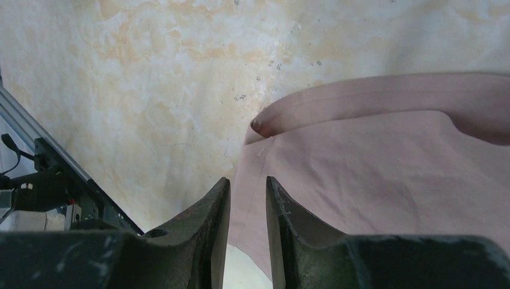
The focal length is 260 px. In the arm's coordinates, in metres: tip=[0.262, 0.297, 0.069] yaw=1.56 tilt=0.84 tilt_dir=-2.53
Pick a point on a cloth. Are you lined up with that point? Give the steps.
Cloth: pixel (383, 149)
Going straight down, the gripper lands at: (288, 160)
Gap right in the image ≈ 0.063 m
Gap up in the image ≈ 0.018 m
Image right, in the arm's axes = (cos(yaw), sin(yaw)) = (cos(1.56), sin(1.56)) = (0.011, 1.000)
Image up, in the arm's axes = (-sin(yaw), cos(yaw)) = (-1.000, 0.011)
Move = gap right · image right + gap up · image up = 0.063 · (0.011, 1.000) + 0.018 · (-1.000, 0.011) = (-0.017, 0.063) m
New position = tip + move = (0.262, 0.297) + (-0.017, 0.063) = (0.245, 0.360) m
Distance to move = √((-0.017)² + 0.063²) = 0.065 m
Lined up (within 0.02 m)? 0.065 ≥ 0.02, so no
